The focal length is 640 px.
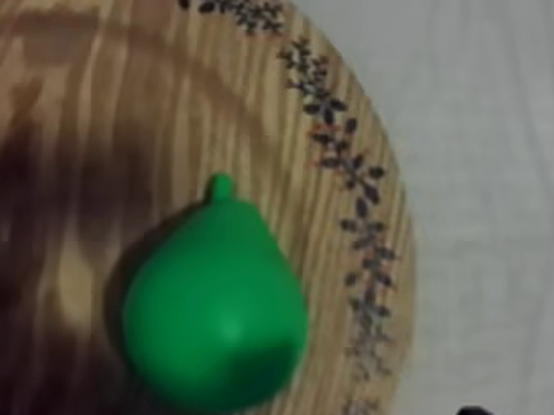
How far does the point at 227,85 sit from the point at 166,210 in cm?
6.1

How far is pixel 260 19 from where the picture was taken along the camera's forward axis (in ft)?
0.923

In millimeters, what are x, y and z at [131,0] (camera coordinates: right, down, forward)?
(-63, -92, 267)

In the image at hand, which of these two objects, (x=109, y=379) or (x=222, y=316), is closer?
(x=222, y=316)

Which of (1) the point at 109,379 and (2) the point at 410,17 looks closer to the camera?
(1) the point at 109,379

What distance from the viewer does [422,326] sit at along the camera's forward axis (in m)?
0.296

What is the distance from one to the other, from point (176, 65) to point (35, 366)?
141 millimetres

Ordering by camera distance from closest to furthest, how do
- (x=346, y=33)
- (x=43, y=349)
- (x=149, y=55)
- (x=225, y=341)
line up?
(x=225, y=341) < (x=43, y=349) < (x=149, y=55) < (x=346, y=33)

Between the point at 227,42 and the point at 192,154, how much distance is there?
0.053m

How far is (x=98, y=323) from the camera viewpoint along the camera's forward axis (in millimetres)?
251

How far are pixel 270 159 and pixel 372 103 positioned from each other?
61mm

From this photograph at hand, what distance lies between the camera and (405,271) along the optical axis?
0.283m

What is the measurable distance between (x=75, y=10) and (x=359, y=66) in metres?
0.135

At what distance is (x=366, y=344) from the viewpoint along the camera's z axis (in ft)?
0.908

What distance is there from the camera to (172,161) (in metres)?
0.268

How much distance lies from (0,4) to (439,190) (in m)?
0.222

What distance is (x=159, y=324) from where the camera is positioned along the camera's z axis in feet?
0.692

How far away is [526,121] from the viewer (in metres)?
0.331

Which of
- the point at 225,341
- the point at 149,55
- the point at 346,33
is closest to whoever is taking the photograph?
the point at 225,341

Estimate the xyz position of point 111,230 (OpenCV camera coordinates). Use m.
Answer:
(-0.068, 0.009, 0.258)

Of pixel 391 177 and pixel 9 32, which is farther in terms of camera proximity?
pixel 391 177

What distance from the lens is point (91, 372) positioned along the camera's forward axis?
248 millimetres

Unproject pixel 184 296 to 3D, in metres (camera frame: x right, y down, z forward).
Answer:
(-0.031, 0.030, 0.214)
